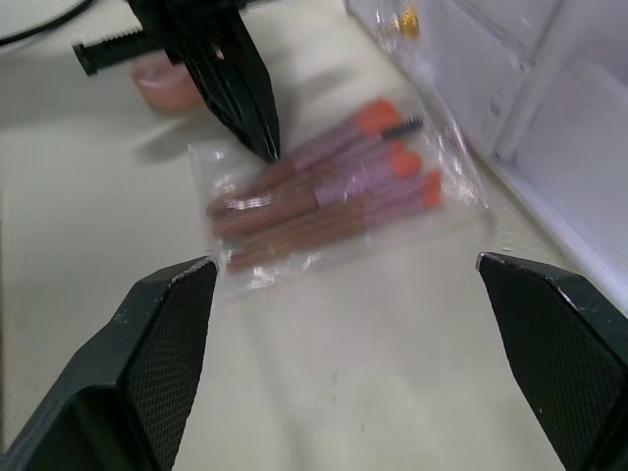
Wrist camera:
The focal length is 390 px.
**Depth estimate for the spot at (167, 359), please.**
6.8 centimeters

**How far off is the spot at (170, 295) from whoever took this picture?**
7.1 centimeters

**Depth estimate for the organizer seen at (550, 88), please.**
13.2 centimeters

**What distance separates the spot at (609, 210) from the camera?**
13.3 centimeters

